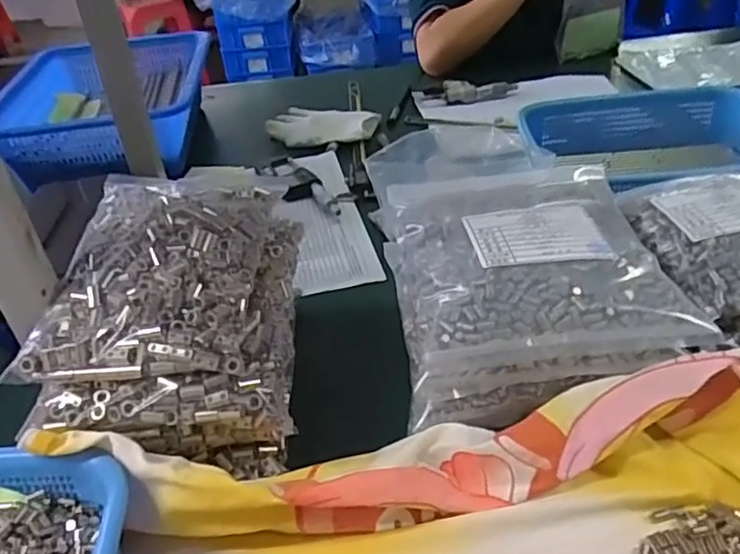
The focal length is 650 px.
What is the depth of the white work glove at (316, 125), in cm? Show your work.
Opposite edges: (264, 127), (377, 127)
True size ≈ 16.1 cm
Size in pixels = 377 - 264 = 113 px
Depth = focal length * true size / size in pixels = 650 * 16.1 / 113 = 92.6 cm
